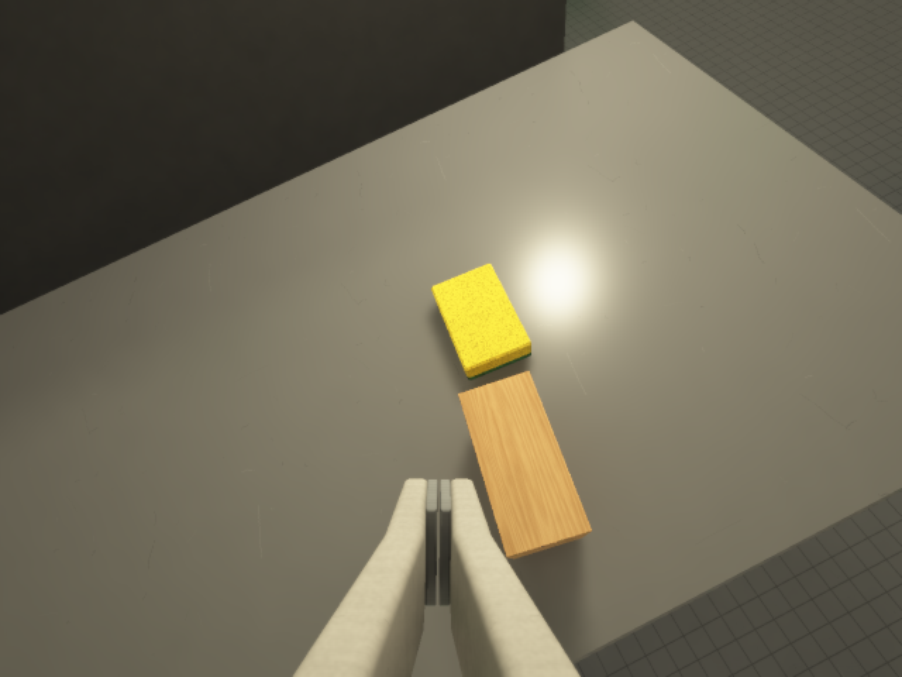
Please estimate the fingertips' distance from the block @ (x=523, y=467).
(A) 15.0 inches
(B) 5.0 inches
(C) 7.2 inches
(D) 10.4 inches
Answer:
C
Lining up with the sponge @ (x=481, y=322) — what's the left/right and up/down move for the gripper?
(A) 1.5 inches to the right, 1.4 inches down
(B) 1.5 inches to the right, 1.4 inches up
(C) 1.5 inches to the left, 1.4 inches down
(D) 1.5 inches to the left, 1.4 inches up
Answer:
B
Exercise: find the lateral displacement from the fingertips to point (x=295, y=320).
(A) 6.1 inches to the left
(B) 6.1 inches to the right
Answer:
A
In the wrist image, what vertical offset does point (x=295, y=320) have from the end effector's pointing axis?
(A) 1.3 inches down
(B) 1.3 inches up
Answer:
B
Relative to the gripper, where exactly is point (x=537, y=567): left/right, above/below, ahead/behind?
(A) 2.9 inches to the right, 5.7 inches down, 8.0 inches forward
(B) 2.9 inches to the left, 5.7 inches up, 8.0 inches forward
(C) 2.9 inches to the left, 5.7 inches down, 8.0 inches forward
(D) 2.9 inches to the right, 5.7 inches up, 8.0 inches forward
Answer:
A
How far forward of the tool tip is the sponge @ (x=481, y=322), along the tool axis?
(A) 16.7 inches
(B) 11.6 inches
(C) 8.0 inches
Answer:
B
